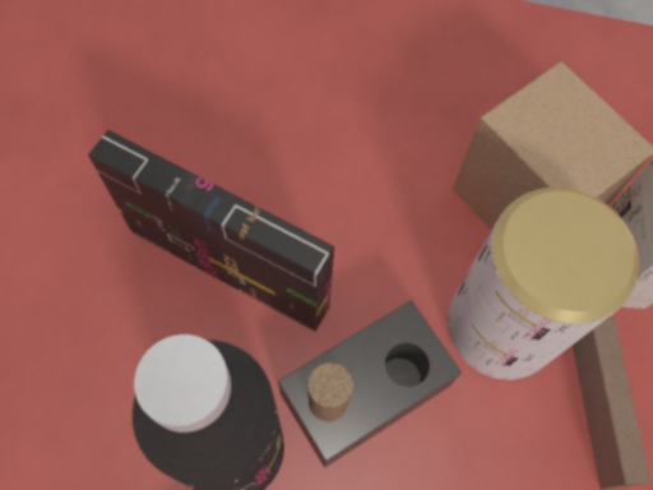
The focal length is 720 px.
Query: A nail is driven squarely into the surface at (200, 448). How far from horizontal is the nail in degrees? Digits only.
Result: 23
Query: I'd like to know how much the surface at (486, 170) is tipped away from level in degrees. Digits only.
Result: 90
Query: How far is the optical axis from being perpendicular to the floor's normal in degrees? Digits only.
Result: 67
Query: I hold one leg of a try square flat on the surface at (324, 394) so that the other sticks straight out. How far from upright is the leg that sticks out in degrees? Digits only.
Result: 0
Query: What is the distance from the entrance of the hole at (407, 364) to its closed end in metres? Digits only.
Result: 0.035
